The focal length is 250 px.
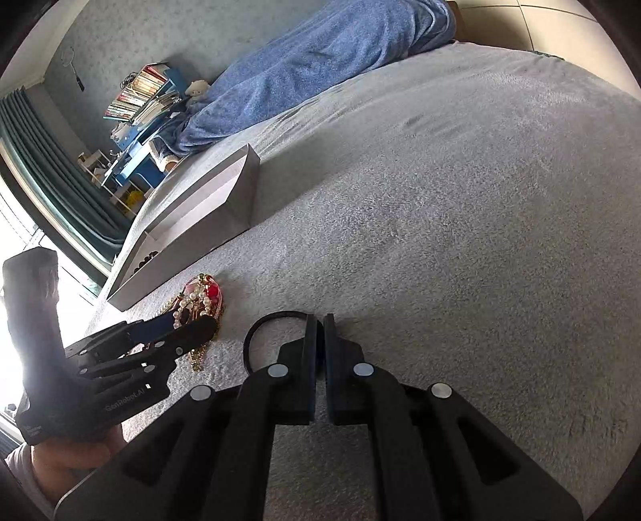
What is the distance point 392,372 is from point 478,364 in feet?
0.120

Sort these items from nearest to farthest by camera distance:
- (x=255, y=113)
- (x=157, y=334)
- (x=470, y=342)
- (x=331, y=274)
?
(x=470, y=342), (x=331, y=274), (x=157, y=334), (x=255, y=113)

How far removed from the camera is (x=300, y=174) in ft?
0.859

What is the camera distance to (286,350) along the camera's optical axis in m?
0.094

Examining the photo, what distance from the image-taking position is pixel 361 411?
6.3 centimetres

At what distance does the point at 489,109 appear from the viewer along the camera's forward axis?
17.5 cm

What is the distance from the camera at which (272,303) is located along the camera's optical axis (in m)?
0.154

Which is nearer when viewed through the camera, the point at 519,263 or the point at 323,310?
the point at 519,263

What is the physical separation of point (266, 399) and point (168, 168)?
1.214 meters

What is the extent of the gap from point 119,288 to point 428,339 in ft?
1.195

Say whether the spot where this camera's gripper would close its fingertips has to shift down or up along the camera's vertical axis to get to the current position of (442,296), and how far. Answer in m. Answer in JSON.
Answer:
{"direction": "up", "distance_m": 0.021}

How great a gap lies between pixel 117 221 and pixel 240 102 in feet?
5.580

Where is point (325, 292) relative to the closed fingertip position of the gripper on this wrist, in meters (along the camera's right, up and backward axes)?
(0.003, 0.020, -0.010)

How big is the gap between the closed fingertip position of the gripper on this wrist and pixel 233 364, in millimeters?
59

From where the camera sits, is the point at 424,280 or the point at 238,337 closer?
the point at 424,280

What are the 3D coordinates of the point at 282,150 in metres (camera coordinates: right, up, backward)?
(-0.056, 0.181, -0.366)

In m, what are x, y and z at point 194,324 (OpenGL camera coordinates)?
(-0.085, -0.043, -0.151)

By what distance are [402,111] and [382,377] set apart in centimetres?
30.6

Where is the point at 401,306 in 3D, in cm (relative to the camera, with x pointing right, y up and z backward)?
(4.0, -2.1, -11.1)

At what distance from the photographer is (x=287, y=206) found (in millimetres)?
225

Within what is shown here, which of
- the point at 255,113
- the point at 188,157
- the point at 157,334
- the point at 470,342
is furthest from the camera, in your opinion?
the point at 188,157

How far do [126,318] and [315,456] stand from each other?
35.3cm

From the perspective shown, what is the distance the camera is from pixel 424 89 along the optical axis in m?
0.284

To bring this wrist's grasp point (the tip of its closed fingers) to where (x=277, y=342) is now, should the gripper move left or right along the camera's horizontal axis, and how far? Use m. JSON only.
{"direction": "left", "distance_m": 0.024}

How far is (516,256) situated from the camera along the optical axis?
0.300 feet

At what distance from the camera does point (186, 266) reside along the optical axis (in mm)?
257

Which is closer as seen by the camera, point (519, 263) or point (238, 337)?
point (519, 263)
